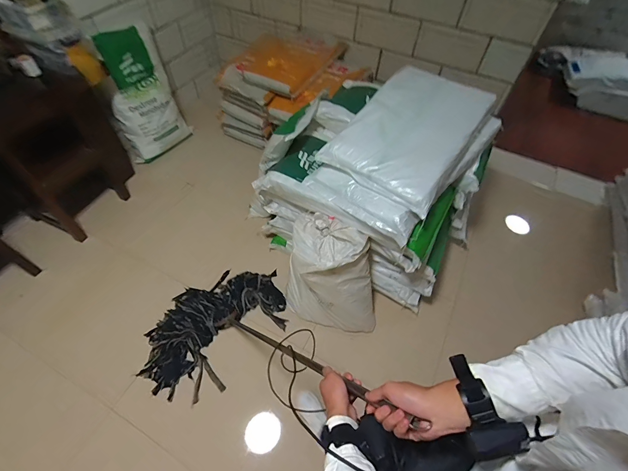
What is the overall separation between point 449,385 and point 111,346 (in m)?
1.530

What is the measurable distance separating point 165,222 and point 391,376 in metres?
1.522

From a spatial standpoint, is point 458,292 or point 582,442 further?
point 458,292

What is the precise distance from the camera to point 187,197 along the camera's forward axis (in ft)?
6.566

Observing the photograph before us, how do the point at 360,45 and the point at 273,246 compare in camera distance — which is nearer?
the point at 273,246

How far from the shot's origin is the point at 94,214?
6.083ft

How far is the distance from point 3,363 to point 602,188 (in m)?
3.411

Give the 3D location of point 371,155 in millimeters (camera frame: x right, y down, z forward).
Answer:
(238, -330, 1313)

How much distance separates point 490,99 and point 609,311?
117.3cm

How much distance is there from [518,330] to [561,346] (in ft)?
5.448

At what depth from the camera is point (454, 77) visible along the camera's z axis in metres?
2.071

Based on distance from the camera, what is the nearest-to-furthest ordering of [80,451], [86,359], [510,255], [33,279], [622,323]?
[622,323] < [80,451] < [86,359] < [33,279] < [510,255]

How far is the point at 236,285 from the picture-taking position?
1602mm

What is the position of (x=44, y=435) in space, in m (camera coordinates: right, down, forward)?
(-1.046, 0.777, 1.231)

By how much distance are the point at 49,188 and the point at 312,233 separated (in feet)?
4.924

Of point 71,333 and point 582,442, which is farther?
point 71,333

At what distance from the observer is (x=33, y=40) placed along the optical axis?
1.440 meters

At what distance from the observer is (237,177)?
203.8 centimetres

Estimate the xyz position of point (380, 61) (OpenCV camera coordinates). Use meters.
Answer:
(0.441, -1.151, 2.094)

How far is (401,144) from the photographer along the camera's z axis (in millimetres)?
1301

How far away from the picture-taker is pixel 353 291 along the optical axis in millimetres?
1409

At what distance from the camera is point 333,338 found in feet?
4.922

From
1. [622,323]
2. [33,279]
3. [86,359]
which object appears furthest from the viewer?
[33,279]
